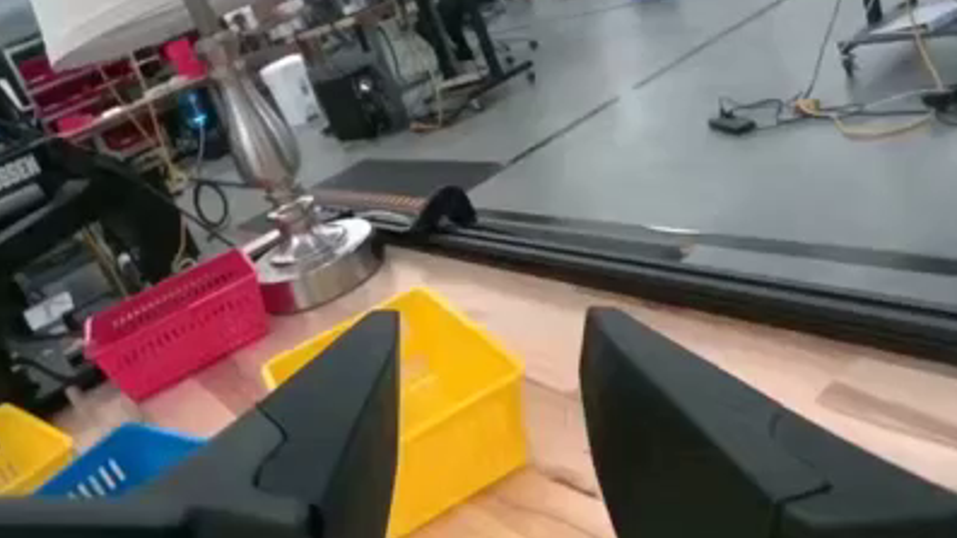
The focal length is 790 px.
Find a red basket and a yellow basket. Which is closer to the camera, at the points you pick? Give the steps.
Red basket: pixel (194, 317), depth ≈ 65.6 cm
Yellow basket: pixel (461, 375), depth ≈ 44.0 cm
Depths: 44.0 < 65.6
Closer: yellow basket
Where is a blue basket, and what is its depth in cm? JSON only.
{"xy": [138, 449], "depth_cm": 44.6}
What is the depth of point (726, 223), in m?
2.019
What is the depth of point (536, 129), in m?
3.166
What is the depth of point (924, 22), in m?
2.369
